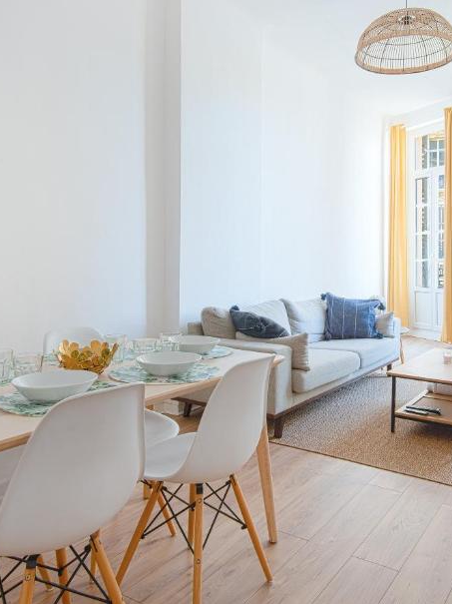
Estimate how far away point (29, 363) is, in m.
1.77
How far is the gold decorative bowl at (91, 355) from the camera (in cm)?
168.9
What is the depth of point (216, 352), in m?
2.15
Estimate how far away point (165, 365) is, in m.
1.74
